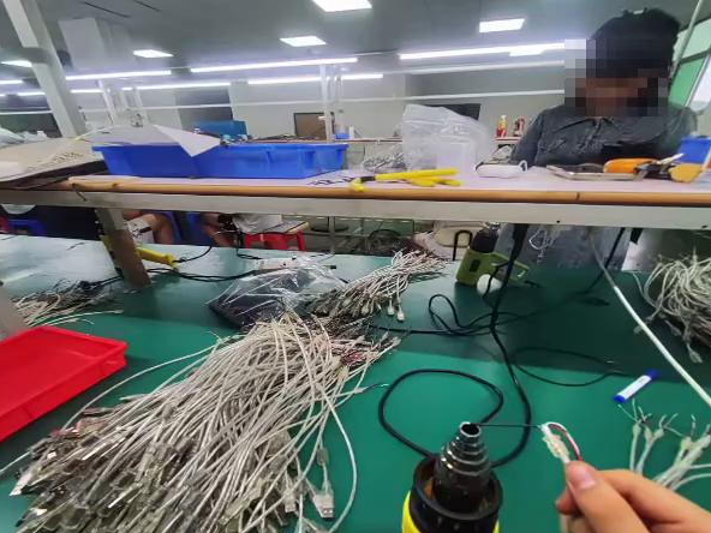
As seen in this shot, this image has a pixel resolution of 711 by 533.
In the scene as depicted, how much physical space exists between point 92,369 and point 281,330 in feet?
1.098

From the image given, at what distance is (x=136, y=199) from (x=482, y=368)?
0.679m

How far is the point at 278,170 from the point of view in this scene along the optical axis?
56.3 centimetres

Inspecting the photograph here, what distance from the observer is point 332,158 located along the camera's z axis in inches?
27.04

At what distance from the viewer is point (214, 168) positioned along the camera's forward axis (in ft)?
1.914

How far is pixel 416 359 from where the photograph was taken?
72.6cm

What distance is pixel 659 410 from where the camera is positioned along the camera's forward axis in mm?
593

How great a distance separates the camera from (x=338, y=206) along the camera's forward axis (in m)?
0.463

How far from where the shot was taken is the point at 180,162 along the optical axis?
593 mm

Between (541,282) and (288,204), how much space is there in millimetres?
910

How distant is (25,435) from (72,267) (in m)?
0.878

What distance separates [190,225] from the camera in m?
2.388

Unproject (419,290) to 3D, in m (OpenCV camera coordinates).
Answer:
(0.175, 0.091, 1.034)

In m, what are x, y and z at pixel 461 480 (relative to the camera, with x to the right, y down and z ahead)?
(0.073, 0.197, 0.254)

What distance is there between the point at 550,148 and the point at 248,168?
0.937 metres

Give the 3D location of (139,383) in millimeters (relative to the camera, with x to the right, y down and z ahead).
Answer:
(-388, 280, 666)

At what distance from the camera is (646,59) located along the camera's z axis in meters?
0.883
